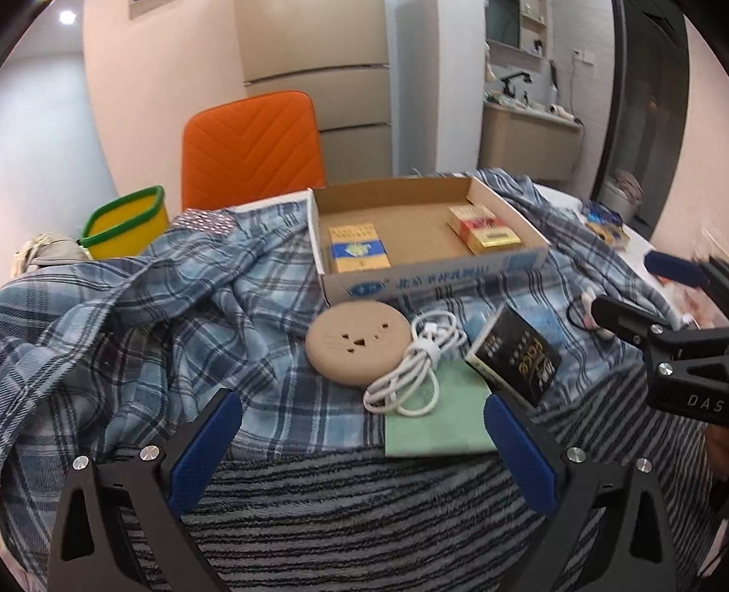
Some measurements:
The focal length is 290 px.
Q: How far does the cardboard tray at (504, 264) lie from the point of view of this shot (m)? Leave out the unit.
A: 0.263
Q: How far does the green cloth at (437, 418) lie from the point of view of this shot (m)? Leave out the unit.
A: 0.147
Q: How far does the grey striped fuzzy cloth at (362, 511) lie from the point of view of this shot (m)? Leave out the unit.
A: 0.106
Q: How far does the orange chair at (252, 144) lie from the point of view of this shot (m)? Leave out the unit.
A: 0.566
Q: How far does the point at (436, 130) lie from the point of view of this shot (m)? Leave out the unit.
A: 1.139
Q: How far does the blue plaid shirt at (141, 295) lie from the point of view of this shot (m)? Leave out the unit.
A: 0.180
